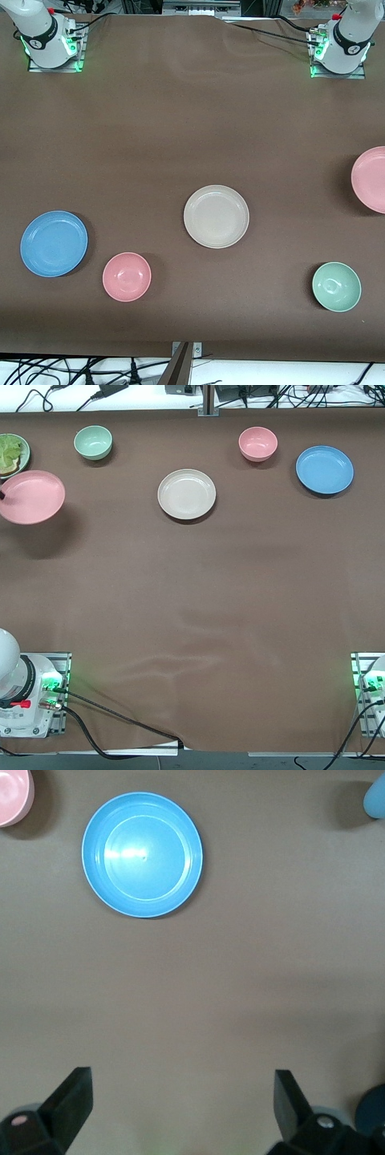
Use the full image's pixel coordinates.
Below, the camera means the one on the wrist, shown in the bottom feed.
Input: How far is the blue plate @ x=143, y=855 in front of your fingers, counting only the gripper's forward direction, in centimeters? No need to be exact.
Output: 39 cm
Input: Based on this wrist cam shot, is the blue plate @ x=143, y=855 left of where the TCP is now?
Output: yes
